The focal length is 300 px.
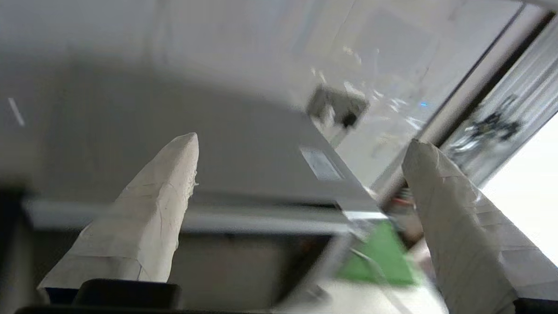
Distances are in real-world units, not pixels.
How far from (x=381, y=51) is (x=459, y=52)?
267 millimetres

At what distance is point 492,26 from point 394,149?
0.43 metres

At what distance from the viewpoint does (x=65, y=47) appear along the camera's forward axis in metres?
0.54

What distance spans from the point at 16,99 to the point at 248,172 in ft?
1.59

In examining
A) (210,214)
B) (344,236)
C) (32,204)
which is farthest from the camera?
(344,236)

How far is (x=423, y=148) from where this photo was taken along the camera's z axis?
0.12 m

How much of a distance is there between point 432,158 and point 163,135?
1.313ft

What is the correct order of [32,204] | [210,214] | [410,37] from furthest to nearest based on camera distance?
[410,37]
[210,214]
[32,204]

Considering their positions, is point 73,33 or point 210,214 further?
point 73,33

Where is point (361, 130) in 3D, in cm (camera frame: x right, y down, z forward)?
(24.9, -8.1, 91.3)

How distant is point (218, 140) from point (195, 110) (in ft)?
0.33

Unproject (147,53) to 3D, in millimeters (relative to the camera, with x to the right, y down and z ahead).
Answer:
(-257, -203, 585)

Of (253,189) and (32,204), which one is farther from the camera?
(253,189)

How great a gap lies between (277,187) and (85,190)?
24.6 centimetres

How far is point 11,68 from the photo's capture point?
52.7 centimetres

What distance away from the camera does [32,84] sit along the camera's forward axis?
1.813 ft

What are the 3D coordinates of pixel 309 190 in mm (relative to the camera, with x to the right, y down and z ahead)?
(49, 53, 480)

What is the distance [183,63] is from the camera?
2.034ft

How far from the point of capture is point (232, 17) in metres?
0.60

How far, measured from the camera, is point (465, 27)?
2.646 ft

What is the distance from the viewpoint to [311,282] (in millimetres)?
499

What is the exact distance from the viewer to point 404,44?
775mm

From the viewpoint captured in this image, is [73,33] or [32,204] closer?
[32,204]
